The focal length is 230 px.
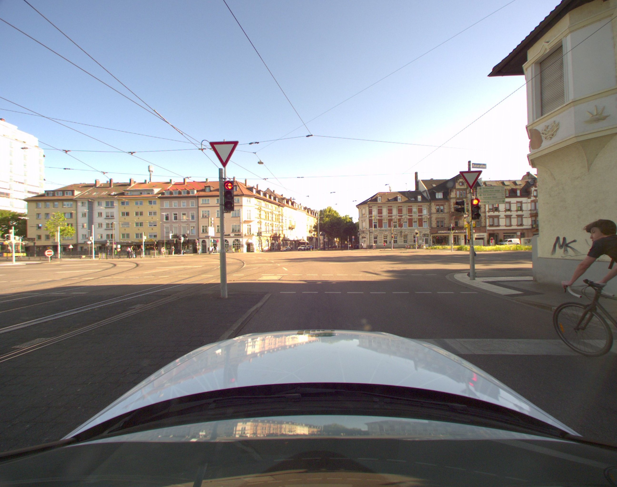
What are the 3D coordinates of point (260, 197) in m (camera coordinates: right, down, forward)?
(-13.93, -11.77, 61.40)

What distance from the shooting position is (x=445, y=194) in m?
57.9

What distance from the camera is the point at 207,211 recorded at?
58450 millimetres

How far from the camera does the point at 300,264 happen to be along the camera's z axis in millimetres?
15880

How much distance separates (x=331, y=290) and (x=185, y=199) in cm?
6186

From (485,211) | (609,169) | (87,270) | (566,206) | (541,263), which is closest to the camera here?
(609,169)

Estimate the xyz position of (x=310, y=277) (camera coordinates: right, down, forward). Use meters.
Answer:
(-0.12, 1.49, 9.96)

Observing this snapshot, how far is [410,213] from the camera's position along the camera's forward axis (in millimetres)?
57395

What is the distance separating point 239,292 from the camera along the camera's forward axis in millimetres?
6929

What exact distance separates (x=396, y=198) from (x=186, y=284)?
5762cm

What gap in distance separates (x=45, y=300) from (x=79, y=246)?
7377 centimetres

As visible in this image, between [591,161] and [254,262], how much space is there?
58.3 feet

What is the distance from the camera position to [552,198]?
7.08 metres

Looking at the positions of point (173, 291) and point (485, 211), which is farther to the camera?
point (485, 211)

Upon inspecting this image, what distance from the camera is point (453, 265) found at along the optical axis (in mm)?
13985

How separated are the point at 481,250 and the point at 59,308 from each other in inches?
1379

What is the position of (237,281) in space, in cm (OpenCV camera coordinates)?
(-284, 147, 871)

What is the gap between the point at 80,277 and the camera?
37.2ft

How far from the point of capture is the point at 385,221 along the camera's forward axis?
57608 millimetres

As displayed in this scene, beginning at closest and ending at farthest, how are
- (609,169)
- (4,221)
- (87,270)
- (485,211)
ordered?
1. (609,169)
2. (87,270)
3. (485,211)
4. (4,221)

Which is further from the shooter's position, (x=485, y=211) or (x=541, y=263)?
(x=485, y=211)

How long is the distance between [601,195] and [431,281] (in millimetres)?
4870

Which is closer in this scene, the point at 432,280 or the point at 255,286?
the point at 255,286
